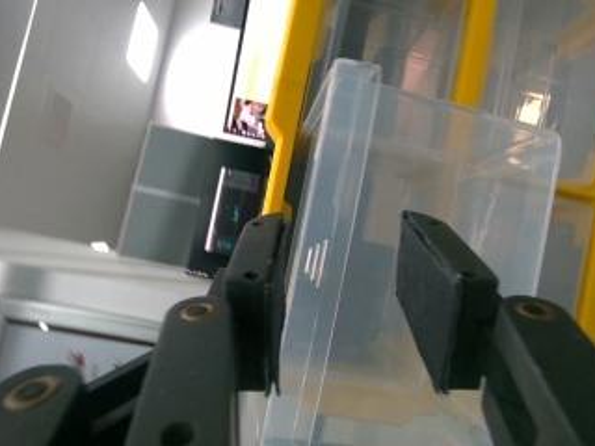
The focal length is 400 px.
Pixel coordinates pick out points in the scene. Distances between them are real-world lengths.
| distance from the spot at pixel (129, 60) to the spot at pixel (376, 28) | 333.3 cm |
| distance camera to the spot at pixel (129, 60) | 306.5 cm |
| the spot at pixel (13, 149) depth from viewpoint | 208.6 cm |
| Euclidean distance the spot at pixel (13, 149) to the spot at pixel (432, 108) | 250.6 cm |
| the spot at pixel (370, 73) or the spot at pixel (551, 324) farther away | the spot at pixel (370, 73) |
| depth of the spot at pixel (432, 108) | 12.1 cm |
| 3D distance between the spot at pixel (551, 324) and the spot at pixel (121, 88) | 342.5 cm |
